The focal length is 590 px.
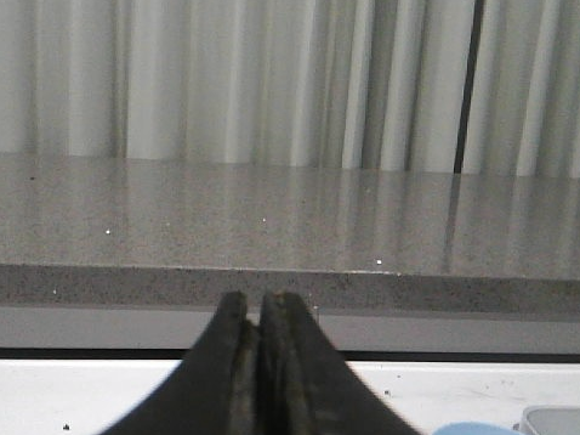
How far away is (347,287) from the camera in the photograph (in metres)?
0.596

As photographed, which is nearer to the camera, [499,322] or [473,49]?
[499,322]

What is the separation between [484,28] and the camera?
1.081 metres

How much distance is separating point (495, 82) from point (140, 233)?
0.760m

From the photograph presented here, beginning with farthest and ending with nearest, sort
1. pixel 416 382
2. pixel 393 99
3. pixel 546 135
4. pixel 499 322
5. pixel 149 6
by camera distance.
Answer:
1. pixel 546 135
2. pixel 393 99
3. pixel 149 6
4. pixel 499 322
5. pixel 416 382

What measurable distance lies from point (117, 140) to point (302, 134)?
350mm

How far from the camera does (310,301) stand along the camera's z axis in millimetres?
596

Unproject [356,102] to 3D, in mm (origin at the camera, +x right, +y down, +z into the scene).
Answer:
(117, -204, 1055)

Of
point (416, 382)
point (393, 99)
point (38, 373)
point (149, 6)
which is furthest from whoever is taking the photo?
point (393, 99)

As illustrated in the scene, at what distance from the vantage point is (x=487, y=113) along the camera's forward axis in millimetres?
1130

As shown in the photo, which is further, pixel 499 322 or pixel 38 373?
pixel 499 322

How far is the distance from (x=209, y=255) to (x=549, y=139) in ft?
2.748

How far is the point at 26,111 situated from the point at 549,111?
976mm

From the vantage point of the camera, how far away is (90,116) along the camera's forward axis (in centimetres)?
106.6

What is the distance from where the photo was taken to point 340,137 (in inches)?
43.28

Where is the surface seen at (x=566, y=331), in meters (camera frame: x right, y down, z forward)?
(0.290, 0.119, 0.647)

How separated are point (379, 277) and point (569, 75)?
76.2 centimetres

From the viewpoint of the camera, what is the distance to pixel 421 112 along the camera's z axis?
109.7 cm

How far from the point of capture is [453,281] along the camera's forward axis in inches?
23.81

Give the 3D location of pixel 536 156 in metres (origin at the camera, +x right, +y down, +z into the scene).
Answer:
(0.480, -0.120, 1.181)

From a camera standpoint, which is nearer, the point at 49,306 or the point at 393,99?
the point at 49,306

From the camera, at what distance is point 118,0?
103.6 centimetres

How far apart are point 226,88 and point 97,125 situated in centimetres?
24.7
